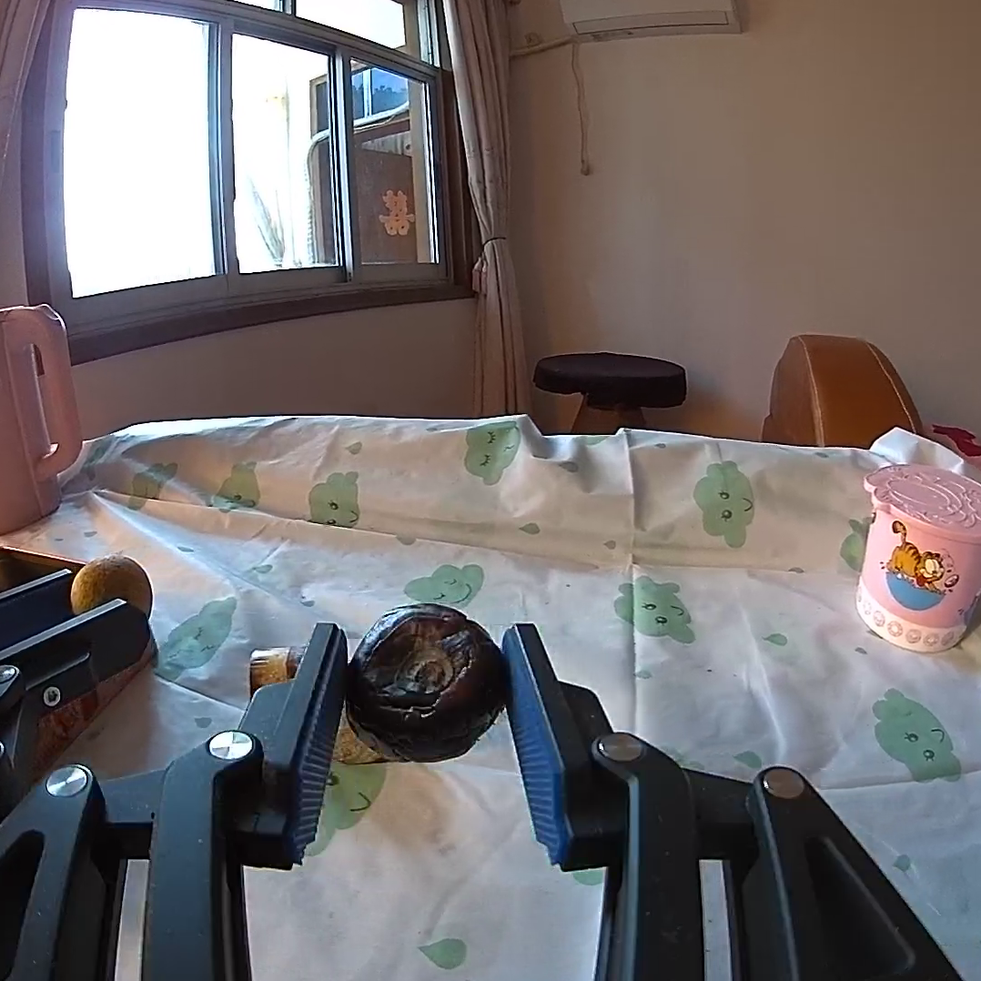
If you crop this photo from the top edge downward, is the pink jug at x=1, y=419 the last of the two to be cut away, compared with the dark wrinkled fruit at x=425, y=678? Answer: No.
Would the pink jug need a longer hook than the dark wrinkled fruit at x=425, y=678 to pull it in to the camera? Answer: Yes.
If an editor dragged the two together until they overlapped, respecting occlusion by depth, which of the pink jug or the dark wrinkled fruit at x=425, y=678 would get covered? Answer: The pink jug.
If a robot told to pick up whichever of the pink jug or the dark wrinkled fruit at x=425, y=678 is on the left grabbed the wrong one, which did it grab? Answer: The dark wrinkled fruit.
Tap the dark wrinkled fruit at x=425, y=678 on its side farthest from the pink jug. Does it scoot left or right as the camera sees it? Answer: Left.
